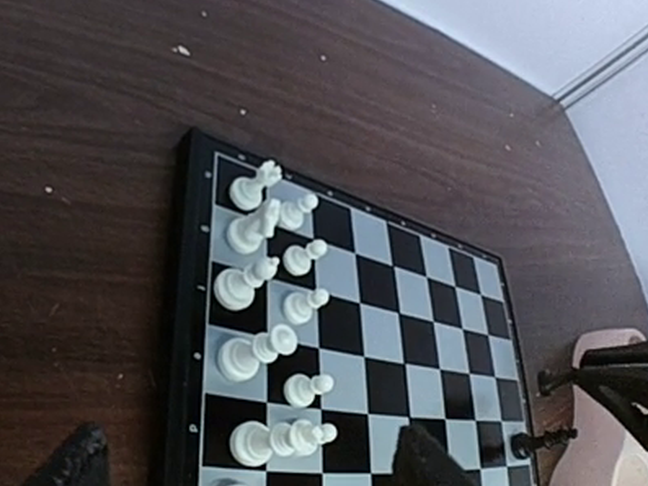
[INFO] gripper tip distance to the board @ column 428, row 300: 266 millimeters
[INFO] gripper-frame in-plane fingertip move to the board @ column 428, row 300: right 113 millimeters, then down 126 millimeters
